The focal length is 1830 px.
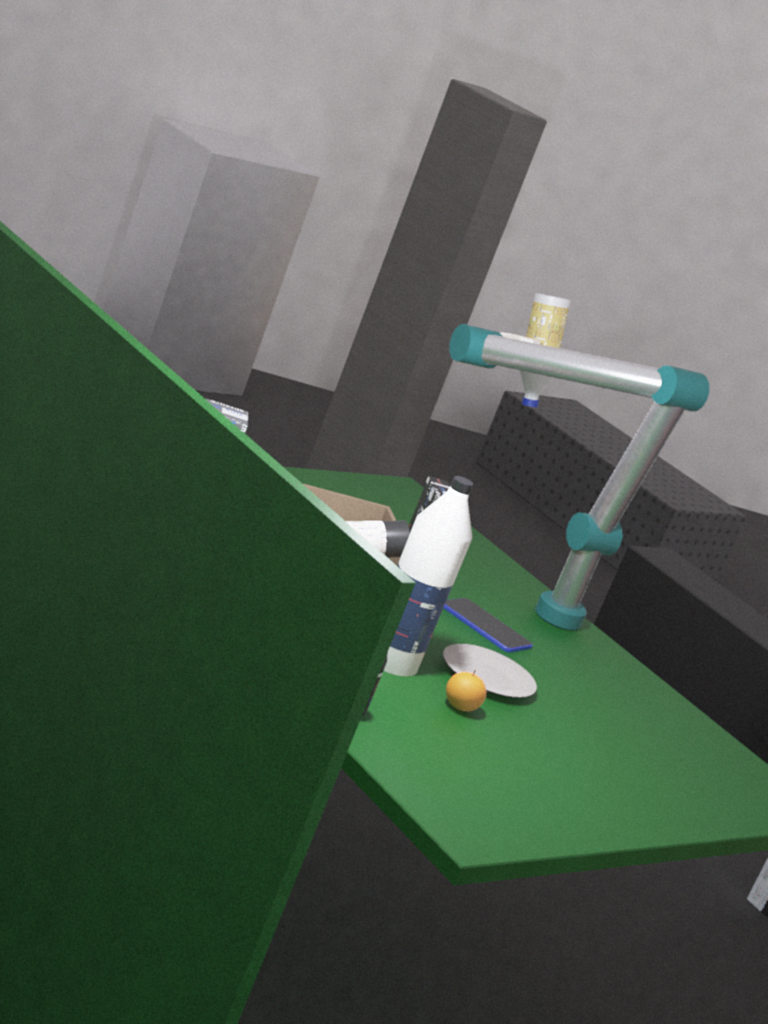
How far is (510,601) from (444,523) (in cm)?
56.3

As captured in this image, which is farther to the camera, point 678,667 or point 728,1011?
point 678,667

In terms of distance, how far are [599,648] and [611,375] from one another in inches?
18.78

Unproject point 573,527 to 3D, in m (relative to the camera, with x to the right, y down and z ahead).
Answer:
(0.326, 0.027, 3.151)

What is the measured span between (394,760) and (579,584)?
0.77 meters

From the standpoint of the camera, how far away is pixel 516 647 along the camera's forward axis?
300.4 cm

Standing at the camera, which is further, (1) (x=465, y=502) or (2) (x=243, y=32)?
(2) (x=243, y=32)

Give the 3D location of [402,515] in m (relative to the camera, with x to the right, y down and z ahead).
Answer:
(0.035, 0.007, 3.417)

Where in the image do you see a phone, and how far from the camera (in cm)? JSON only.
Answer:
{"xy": [487, 625], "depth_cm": 304.6}

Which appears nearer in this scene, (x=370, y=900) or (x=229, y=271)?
(x=370, y=900)

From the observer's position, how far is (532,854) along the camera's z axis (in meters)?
2.39

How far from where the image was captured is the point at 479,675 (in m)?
2.85

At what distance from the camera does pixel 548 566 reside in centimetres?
548.3

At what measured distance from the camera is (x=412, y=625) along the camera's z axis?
2.73 m

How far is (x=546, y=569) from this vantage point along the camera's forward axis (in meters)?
5.45

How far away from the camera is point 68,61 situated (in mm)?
5715

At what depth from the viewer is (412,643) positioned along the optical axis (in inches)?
107.83

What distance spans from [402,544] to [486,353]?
1.323ft
